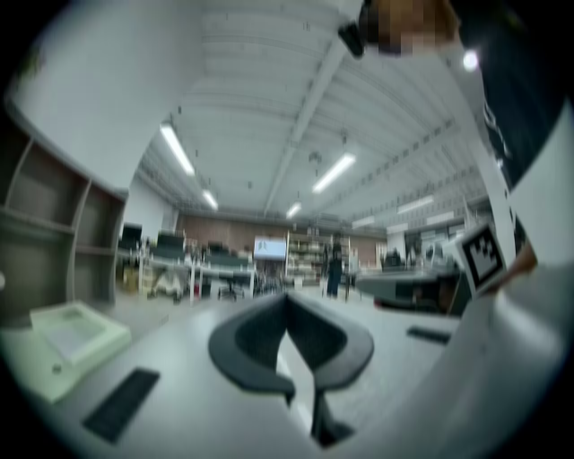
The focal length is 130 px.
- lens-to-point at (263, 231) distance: 5.32 meters.
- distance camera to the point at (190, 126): 1.60 meters.
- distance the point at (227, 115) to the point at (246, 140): 0.55 meters.
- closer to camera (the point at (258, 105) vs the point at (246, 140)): The point at (258, 105).
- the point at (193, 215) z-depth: 4.87 meters.
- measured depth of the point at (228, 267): 2.37 meters.
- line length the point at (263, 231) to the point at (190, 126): 4.18 meters.
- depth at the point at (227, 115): 1.52 meters.
